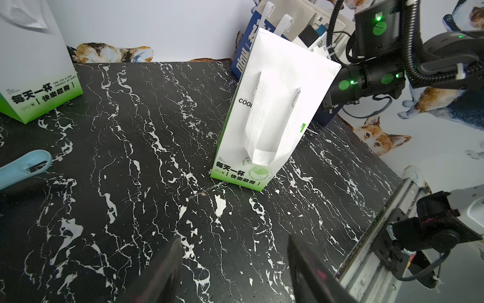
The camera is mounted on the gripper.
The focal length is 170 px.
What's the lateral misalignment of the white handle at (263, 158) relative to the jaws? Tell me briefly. Approximately 4.2 centimeters to the right.
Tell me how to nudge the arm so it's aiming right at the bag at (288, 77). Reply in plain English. 6.6 centimeters to the right and 6.6 centimeters up, then it's aligned.
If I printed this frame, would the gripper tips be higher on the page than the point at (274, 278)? Yes.
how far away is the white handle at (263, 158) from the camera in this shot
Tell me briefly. 27.4 centimeters from the camera.
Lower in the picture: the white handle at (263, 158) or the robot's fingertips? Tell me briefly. The robot's fingertips are lower in the picture.
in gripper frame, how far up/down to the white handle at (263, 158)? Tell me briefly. The gripper should go 5.0 centimeters down.
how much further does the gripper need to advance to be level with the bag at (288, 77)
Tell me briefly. Roughly 16.8 centimeters.
